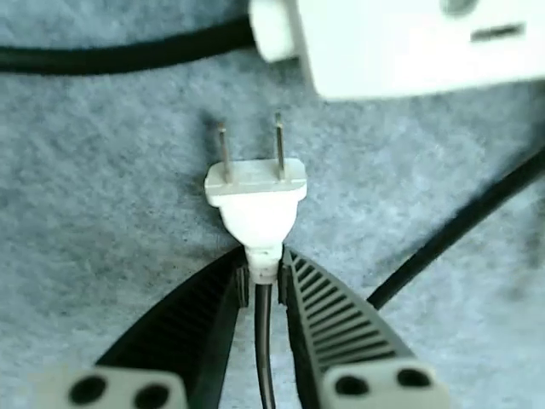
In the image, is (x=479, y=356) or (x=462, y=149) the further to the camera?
(x=479, y=356)

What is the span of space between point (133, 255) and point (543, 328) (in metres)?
0.150

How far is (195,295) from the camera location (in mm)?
102

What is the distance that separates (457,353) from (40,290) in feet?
0.528

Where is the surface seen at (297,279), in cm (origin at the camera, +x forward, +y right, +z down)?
(10.3, 0.7, 2.0)

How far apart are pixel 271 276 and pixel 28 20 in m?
0.086

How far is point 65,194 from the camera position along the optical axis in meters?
0.105

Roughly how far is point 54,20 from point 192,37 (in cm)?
2.7

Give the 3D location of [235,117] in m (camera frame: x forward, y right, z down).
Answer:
(0.088, -0.009, -0.020)

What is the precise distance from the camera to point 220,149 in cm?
9.4

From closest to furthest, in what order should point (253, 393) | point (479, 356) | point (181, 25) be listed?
point (181, 25) → point (479, 356) → point (253, 393)

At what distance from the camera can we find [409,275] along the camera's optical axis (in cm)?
11.6

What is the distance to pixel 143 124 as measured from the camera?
9.0cm

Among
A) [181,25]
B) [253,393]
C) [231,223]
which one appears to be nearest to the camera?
[181,25]

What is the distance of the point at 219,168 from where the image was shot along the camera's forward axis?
95mm

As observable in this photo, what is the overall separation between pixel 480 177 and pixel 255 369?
122 mm

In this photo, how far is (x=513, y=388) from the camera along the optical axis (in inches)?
7.11

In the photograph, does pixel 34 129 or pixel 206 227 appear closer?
pixel 34 129

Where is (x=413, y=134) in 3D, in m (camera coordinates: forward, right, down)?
(0.091, 0.033, -0.017)

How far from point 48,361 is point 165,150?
132 millimetres

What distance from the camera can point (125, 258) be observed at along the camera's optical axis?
0.122 meters

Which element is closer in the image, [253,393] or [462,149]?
[462,149]

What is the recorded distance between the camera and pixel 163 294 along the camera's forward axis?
0.134 m
